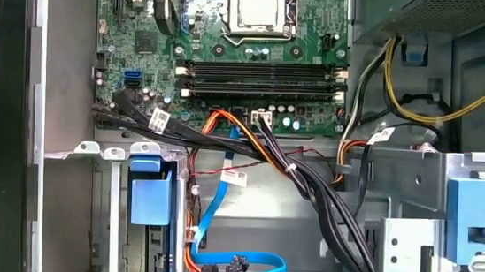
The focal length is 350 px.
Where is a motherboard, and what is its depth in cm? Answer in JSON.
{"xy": [220, 17], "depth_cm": 34.1}
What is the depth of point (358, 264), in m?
0.231
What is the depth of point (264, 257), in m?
0.238
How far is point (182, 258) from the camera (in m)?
0.216
